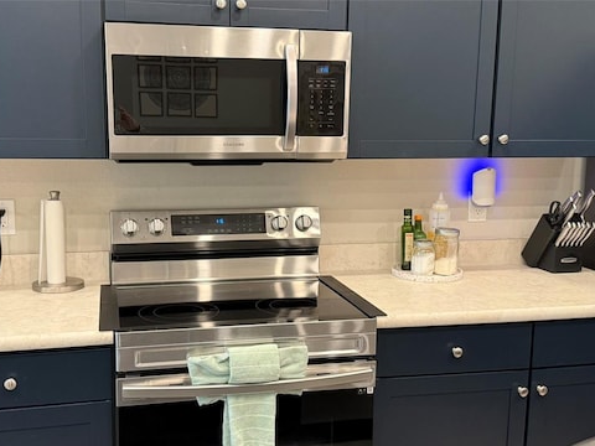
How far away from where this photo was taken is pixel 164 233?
2.19 metres

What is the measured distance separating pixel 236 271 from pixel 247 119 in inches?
22.2

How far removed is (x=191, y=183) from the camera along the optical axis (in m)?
2.30

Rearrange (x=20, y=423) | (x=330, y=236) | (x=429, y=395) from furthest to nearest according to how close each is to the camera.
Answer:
(x=330, y=236) > (x=429, y=395) > (x=20, y=423)

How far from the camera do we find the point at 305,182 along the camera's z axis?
2408mm

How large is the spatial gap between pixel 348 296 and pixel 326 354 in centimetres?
31

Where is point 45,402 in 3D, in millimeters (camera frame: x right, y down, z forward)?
(-664, 472, 1697)

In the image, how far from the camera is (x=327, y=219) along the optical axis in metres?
2.45

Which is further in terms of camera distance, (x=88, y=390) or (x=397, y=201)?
(x=397, y=201)

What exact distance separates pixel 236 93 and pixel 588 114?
123 cm

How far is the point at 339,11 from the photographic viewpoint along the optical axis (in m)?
2.03

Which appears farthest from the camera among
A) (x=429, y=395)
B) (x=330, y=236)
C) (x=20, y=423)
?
(x=330, y=236)

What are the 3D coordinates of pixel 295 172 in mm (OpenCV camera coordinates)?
(-7, -182, 2392)

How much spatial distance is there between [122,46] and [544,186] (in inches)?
67.4

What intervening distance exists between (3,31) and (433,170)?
1.55m

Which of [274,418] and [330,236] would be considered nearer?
[274,418]

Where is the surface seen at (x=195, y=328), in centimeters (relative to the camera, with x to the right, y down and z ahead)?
(-27, 28, 175)

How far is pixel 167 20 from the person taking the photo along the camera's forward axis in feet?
6.25

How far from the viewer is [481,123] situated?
2217 millimetres

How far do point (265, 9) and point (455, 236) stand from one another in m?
1.04

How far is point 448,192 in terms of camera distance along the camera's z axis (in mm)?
2548

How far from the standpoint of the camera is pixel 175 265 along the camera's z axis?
7.23 feet

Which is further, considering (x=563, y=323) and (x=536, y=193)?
(x=536, y=193)
